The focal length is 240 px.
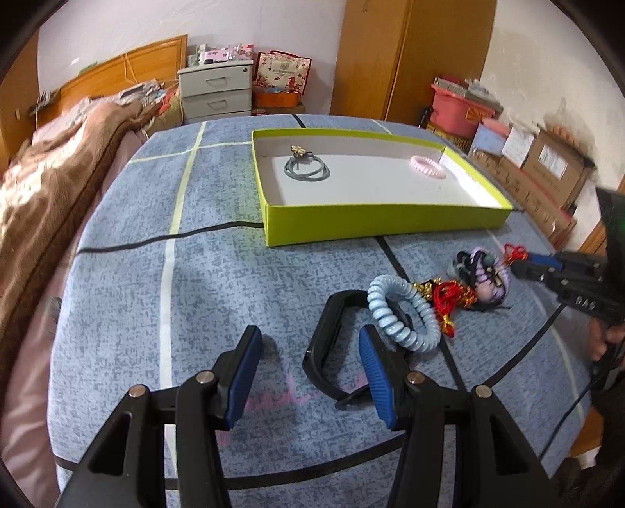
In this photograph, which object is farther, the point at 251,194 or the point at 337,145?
the point at 337,145

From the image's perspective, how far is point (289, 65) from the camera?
111.2cm

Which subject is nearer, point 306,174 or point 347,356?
point 347,356

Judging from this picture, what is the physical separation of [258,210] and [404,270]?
0.395 feet

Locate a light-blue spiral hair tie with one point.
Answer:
(402,313)

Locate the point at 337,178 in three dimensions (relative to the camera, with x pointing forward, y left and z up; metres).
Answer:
(0.226, -0.028, 0.089)

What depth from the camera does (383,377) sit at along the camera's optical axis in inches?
3.09

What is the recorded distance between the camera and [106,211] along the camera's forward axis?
168mm

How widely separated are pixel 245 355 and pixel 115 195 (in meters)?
0.232

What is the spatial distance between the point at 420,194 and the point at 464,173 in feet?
0.371

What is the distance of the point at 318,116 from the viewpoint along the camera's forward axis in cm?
36.3

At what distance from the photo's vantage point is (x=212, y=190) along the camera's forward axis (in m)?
0.197

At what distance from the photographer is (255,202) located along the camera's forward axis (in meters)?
0.192

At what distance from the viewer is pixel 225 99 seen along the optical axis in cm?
97.5

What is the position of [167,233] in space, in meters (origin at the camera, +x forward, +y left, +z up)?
(0.160, 0.109, 0.027)

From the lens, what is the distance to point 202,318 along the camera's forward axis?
12.3 centimetres

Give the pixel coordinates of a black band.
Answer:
(324, 340)

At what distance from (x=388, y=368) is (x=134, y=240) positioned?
189mm

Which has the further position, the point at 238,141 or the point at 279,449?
the point at 238,141
